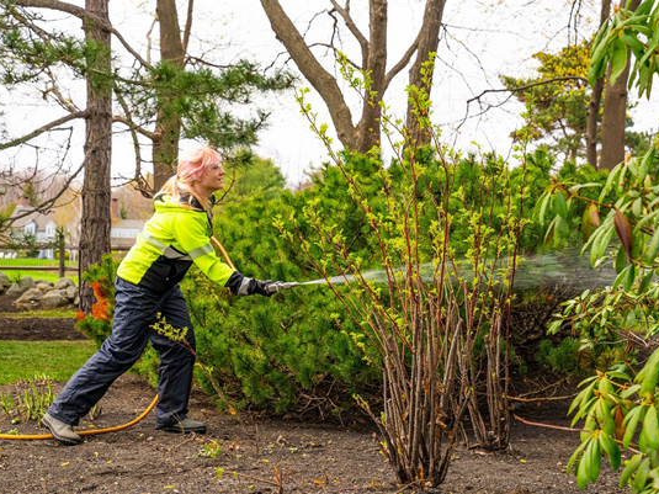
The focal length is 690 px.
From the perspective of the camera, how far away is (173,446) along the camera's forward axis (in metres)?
3.95

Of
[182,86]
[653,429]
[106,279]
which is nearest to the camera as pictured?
[653,429]

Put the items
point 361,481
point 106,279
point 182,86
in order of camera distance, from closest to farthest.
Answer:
1. point 361,481
2. point 106,279
3. point 182,86

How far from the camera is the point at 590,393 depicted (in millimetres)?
1682

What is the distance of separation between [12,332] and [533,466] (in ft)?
27.9

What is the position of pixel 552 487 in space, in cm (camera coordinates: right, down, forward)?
(100, 107, 307)

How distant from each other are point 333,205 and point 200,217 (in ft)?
3.60

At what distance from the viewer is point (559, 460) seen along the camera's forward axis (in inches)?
146

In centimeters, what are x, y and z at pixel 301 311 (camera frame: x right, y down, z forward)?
(-18, 41, 437)

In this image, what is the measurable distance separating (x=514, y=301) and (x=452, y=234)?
639mm

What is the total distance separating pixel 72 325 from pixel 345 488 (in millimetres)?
9018

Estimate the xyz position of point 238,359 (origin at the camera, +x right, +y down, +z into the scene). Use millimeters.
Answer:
(-572, 703, 4333)

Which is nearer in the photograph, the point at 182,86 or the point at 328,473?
the point at 328,473

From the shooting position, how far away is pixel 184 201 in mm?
4023

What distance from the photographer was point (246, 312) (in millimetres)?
4524

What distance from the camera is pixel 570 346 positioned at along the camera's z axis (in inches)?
172

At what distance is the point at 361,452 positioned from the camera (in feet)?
12.6

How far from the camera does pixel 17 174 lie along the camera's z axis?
9.21m

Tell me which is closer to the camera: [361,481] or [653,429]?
[653,429]

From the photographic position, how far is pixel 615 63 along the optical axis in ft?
5.06

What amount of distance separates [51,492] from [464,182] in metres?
3.10

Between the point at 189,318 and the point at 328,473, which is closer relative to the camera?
the point at 328,473

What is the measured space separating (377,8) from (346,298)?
23.7 feet
